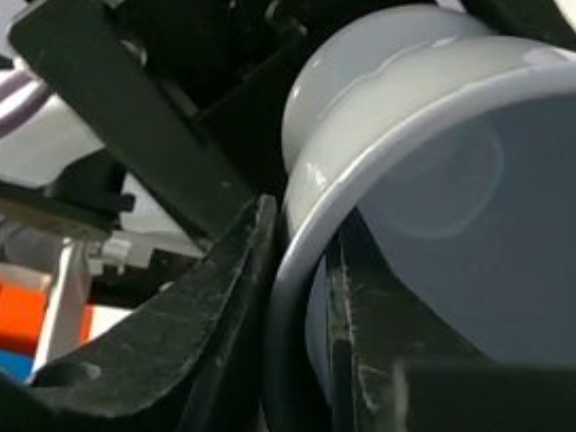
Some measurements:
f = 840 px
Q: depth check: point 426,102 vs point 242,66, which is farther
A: point 242,66
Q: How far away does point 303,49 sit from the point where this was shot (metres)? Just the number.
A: 0.218
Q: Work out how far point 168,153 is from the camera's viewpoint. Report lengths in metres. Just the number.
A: 0.194
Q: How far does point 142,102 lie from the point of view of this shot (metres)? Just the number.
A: 0.194
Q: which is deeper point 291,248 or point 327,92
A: point 327,92
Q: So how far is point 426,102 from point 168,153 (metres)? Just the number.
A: 0.089
